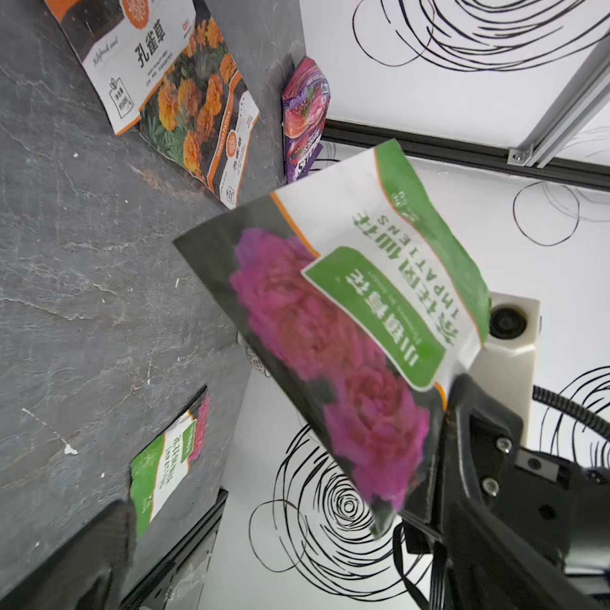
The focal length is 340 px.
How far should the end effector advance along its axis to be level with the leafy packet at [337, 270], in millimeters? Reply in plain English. Only counting the approach direction, the leafy packet at [337, 270] is forward of the fingertip plane by 51 millimeters.
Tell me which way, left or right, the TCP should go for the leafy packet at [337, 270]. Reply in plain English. To center on the leafy packet at [337, 270], the arm must translate right.
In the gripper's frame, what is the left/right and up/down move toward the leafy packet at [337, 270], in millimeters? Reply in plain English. To line the gripper up with the leafy packet at [337, 270] in its own frame, it should move 17 millimeters right and 45 millimeters up.
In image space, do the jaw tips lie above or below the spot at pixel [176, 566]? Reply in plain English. The jaw tips appear above the spot at pixel [176, 566] in the picture.
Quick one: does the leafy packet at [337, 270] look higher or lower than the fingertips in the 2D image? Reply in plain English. In the 2D image, the leafy packet at [337, 270] appears higher than the fingertips.
